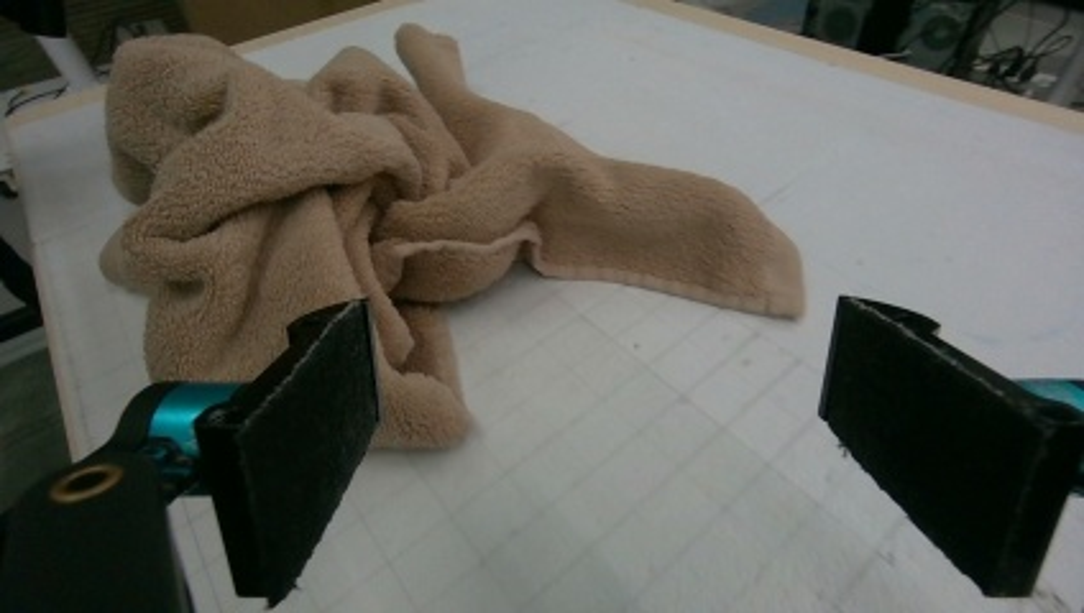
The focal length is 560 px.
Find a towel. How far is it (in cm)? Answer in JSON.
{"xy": [348, 185], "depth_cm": 21.3}
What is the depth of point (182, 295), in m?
0.184
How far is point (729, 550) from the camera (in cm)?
17.4
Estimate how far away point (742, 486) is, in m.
0.188
